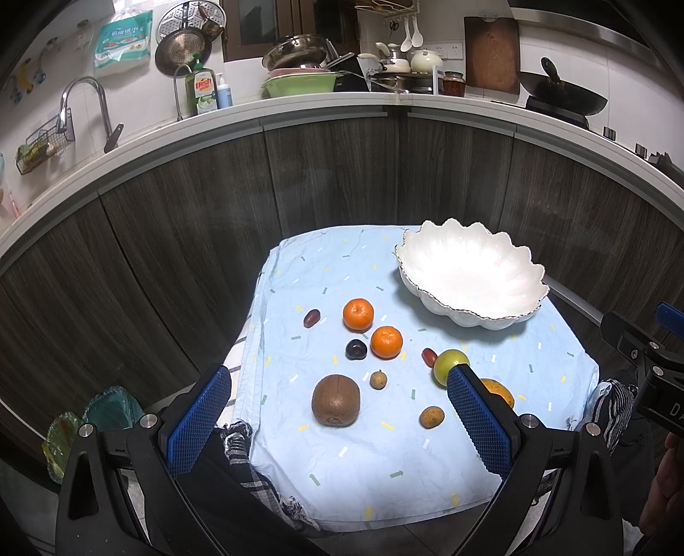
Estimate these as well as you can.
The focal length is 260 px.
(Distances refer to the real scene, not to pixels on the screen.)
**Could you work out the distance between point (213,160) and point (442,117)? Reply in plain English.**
Point (213,160) and point (442,117) are 60.3 cm apart.

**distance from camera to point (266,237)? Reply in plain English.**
Point (266,237) sits 66.8 cm from the camera.

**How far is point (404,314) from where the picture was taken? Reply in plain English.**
The z-distance from the camera to point (404,314) is 41.9 cm.

